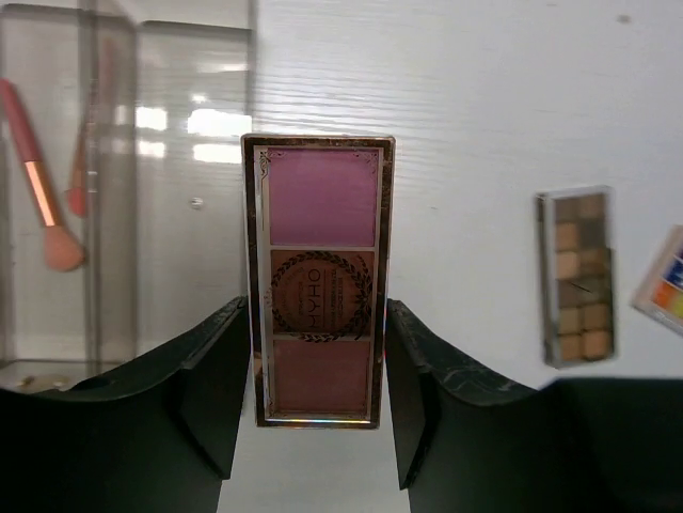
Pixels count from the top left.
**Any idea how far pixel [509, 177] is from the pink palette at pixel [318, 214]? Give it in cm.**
Approximately 21.0 centimetres

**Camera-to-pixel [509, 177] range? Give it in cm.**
Approximately 29.5 centimetres

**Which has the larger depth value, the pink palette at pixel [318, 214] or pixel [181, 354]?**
The pink palette at pixel [318, 214]

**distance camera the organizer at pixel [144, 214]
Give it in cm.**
Approximately 27.0 centimetres

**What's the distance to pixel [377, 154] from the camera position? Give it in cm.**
Approximately 13.0 centimetres

